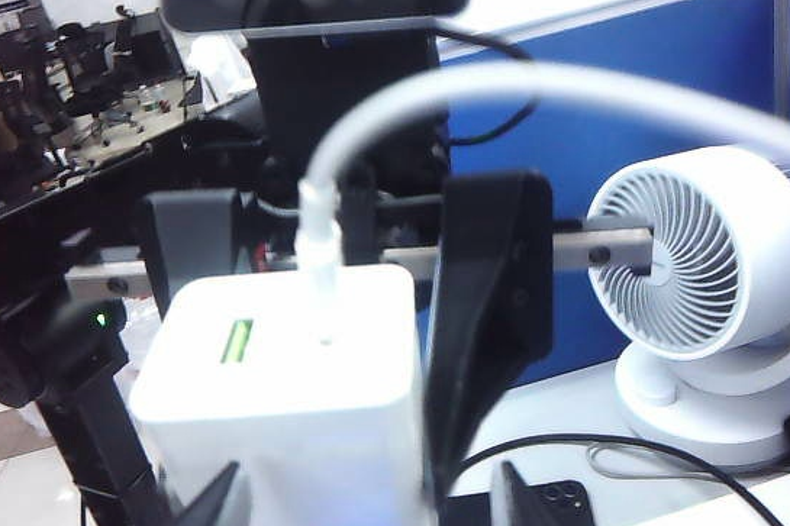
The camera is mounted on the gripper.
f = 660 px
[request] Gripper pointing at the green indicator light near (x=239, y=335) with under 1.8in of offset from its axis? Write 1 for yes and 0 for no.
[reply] 1
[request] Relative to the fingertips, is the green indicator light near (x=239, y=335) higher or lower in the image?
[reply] higher
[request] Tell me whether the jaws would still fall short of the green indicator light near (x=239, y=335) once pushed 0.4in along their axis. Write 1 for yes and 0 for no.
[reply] 1
